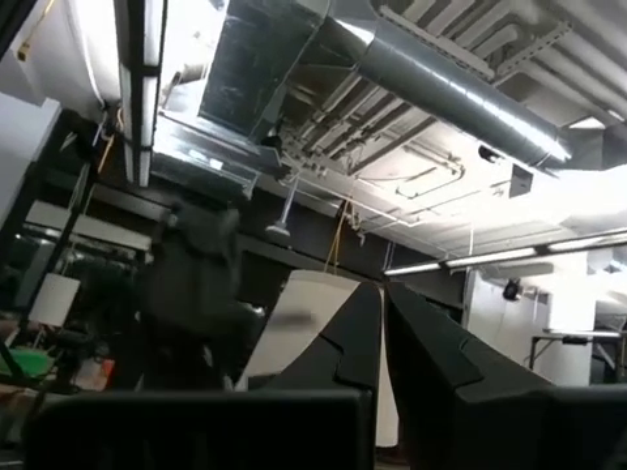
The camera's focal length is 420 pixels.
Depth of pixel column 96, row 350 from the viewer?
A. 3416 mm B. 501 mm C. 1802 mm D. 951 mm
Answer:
C.
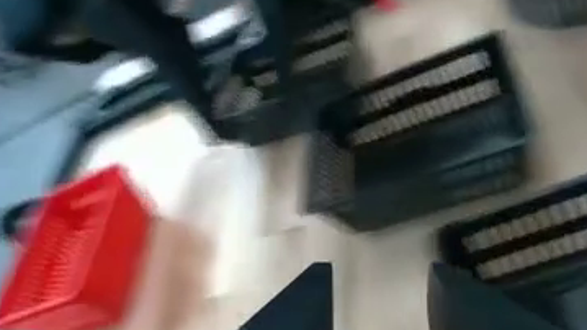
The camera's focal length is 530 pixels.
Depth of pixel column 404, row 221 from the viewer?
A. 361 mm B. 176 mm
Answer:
A.
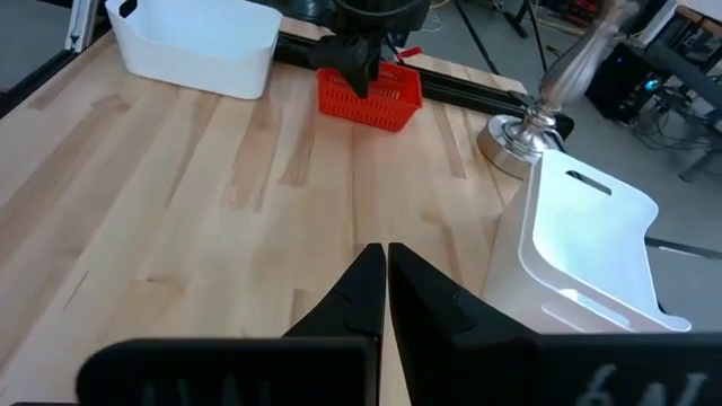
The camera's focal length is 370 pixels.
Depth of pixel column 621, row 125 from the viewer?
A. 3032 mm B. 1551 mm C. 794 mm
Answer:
A.
